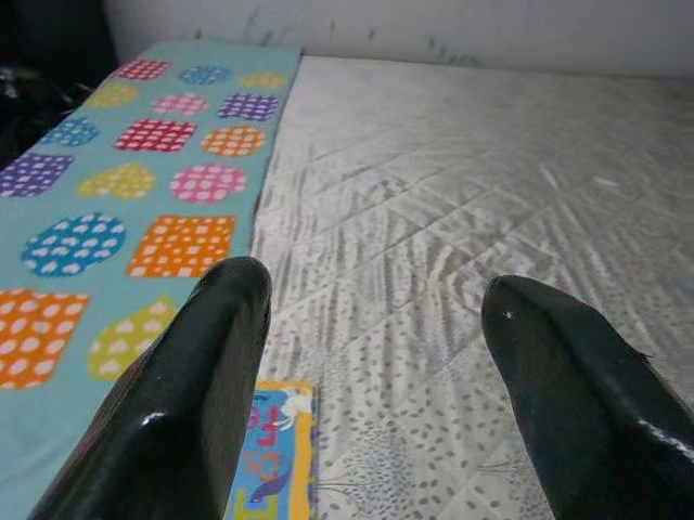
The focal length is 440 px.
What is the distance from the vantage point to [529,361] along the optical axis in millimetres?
83

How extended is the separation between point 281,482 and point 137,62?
1.174m

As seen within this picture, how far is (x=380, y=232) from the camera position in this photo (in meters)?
0.705

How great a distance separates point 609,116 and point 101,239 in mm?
1188

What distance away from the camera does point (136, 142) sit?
2.841 ft

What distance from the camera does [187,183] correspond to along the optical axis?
30.38 inches

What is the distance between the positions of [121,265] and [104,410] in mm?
620

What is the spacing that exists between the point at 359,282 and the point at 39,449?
39.6 cm

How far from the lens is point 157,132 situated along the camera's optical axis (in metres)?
0.900

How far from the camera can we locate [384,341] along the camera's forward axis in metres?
0.543

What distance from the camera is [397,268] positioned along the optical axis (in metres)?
0.645

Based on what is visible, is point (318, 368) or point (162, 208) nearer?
point (318, 368)

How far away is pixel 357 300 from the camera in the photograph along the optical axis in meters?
0.593

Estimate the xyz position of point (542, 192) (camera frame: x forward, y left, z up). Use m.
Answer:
(0.824, -0.361, 0.128)

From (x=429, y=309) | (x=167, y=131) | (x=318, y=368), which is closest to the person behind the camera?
(x=318, y=368)

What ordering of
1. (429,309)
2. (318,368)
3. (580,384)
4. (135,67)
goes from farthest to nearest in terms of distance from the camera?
(135,67) > (429,309) > (318,368) > (580,384)

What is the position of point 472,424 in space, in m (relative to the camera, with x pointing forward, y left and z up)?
(0.466, -0.130, -0.173)

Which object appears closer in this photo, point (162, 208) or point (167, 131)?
point (162, 208)

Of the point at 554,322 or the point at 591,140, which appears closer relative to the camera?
the point at 554,322

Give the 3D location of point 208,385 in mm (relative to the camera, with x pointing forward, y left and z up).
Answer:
(62, 20, -18)

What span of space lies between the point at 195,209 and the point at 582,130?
0.904m

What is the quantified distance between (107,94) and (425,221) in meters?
0.808

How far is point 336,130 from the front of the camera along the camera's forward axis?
3.165ft
